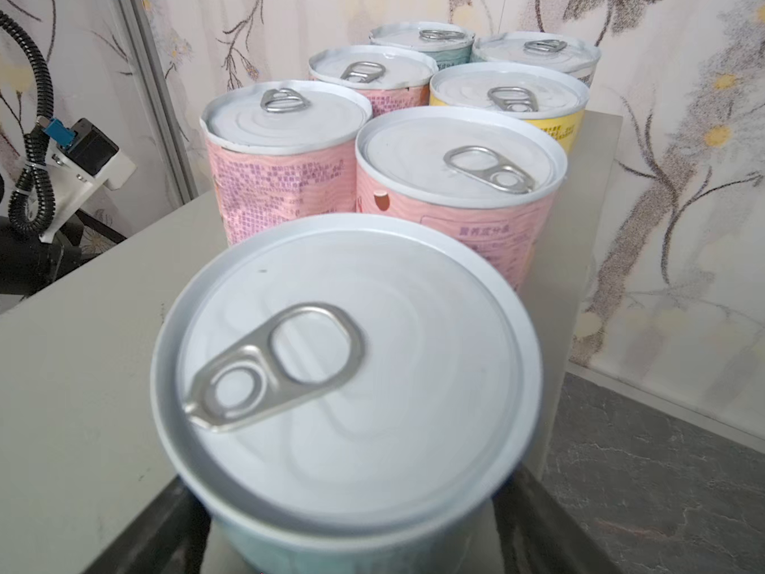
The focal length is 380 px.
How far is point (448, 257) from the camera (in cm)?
9.8
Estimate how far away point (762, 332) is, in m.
0.451
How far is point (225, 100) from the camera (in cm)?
18.0
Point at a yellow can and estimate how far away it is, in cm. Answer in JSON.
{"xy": [530, 91], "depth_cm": 18.6}
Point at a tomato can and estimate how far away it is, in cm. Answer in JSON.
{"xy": [458, 169], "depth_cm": 13.2}
